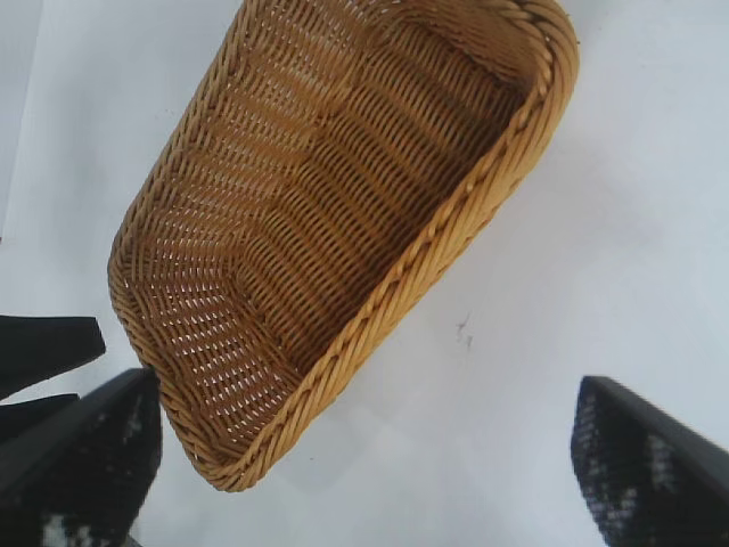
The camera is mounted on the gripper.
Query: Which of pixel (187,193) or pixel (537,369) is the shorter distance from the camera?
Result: Pixel (537,369)
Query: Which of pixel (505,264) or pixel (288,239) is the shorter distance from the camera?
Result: Pixel (505,264)
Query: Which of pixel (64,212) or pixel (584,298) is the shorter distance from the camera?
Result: Pixel (584,298)
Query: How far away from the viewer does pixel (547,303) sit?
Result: About 0.281 meters
